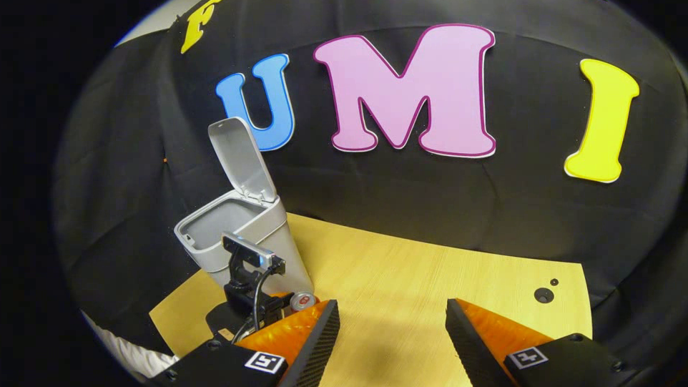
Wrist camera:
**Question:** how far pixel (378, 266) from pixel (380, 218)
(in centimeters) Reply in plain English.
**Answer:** 15.9cm

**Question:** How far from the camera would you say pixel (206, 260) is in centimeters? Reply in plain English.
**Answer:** The depth is 32.1cm.

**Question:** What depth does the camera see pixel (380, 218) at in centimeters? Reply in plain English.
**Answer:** Close to 65.4cm.

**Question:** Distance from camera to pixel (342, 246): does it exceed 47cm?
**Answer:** yes

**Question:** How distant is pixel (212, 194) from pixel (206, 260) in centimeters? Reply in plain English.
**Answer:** The distance is about 69.7cm.

